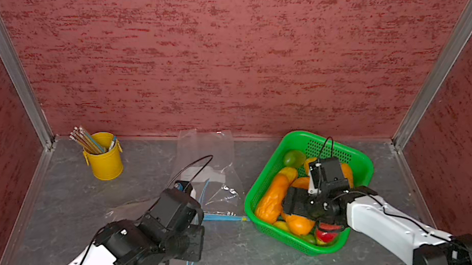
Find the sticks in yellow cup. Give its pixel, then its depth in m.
(78, 134), 0.998 m
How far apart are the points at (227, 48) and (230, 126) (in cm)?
29.3
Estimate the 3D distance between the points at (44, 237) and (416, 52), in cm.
113.8
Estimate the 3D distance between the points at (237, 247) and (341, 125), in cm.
56.0
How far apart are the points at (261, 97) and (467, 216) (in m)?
0.64
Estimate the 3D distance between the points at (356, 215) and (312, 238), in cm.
29.9
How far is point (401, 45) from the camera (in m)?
1.00
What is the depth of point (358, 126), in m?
1.22
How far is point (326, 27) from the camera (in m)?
0.95
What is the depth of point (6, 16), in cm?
94.1
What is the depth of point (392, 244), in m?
0.58
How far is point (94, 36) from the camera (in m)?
0.98
